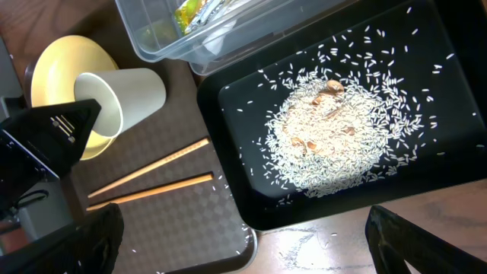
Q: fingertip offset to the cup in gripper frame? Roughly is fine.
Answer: To land the fingertips on the cup, translate the gripper 13 cm to the left, 0 cm up and 19 cm forward.
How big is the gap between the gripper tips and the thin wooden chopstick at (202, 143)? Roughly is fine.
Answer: From the fingertips, the distance to the thin wooden chopstick at (202, 143) comes to 24 cm.
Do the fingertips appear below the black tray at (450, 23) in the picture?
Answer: Yep.
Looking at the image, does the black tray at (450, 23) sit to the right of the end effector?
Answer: yep
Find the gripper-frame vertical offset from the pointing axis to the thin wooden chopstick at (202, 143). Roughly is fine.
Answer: The up/down offset of the thin wooden chopstick at (202, 143) from the tool axis, in the end effector's frame, is 8 cm down.
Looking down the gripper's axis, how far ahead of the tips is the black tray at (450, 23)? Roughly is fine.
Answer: The black tray at (450, 23) lies ahead of the gripper tips, along the gripper axis, by 19 cm.
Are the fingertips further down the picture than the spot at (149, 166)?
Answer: Yep.
